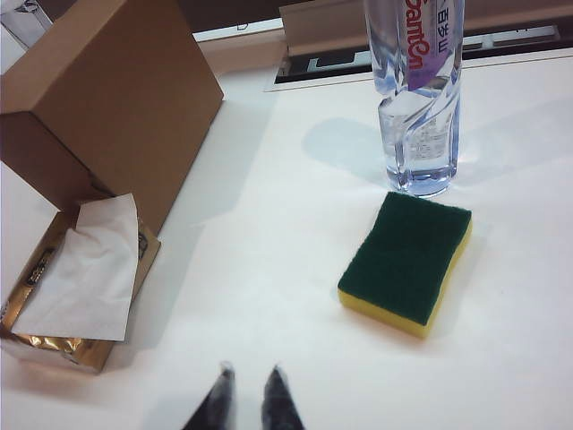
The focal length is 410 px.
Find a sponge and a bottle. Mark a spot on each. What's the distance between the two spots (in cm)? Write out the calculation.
Sponge: at (407, 259), depth: about 31.0 cm
Bottle: at (417, 89), depth: about 28.2 cm
Offset in the image plane: about 12.1 cm
Depth offset = 31.0 - 28.2 = 2.8 cm
Distance = sqrt(offset in the image plane^2 + depth offset^2) = sqrt(12.1^2 + 2.8^2) = 12.4 cm
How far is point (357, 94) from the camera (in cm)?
49.1
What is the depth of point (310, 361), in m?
0.31
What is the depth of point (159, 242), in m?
0.42
